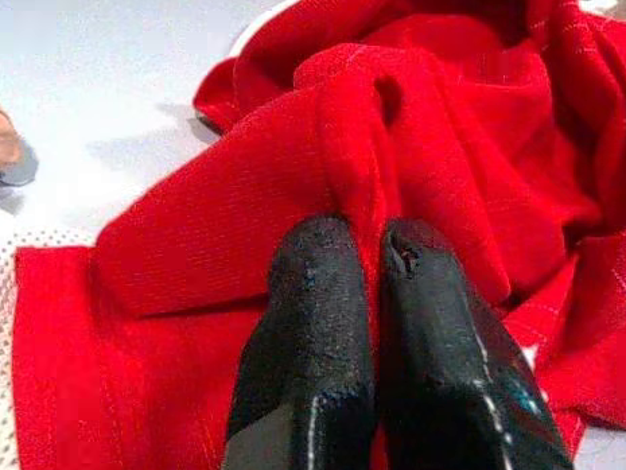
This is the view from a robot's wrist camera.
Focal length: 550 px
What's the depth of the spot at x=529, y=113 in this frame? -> around 13.6 cm
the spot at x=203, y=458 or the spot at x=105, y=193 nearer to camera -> the spot at x=203, y=458
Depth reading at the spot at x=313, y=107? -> around 9.6 cm
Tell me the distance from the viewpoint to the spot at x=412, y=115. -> around 10.2 cm
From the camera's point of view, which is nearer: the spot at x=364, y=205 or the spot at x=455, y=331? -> the spot at x=455, y=331
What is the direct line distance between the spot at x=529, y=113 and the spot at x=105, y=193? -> around 16.3 cm
